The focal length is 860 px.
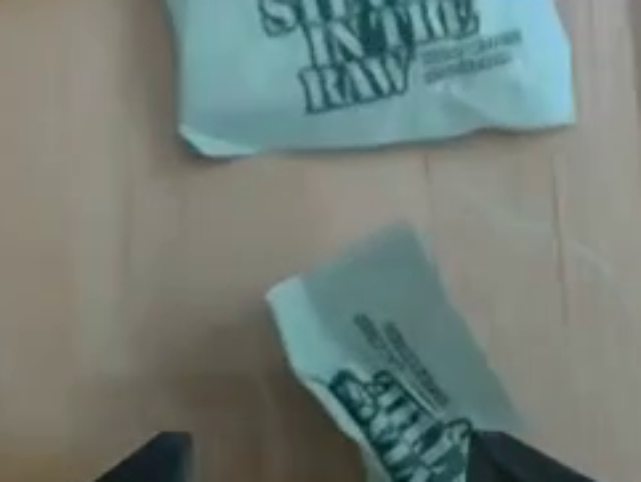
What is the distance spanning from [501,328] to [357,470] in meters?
0.030

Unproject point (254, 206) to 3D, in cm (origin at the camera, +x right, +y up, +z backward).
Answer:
(-1.0, 0.5, -12.4)

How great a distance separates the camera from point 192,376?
117 mm

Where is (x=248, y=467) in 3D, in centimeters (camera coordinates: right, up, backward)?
(-1.0, -3.1, -11.6)

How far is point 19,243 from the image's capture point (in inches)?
4.57

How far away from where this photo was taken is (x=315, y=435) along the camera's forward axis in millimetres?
118

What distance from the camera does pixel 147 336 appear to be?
11.7cm

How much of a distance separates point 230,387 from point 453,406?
0.102 feet

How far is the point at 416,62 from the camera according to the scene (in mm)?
128

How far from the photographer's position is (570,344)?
129 millimetres

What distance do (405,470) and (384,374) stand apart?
0.52 inches

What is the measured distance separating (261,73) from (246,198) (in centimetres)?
1.7

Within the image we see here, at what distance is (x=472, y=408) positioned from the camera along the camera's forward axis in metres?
0.121

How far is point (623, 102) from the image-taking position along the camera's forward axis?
141mm

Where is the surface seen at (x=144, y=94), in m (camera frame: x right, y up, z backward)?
(-0.025, 0.021, -0.125)

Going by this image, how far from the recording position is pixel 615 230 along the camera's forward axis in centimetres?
13.5

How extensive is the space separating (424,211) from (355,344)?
0.024 meters

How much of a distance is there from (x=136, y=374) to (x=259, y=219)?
0.028 meters
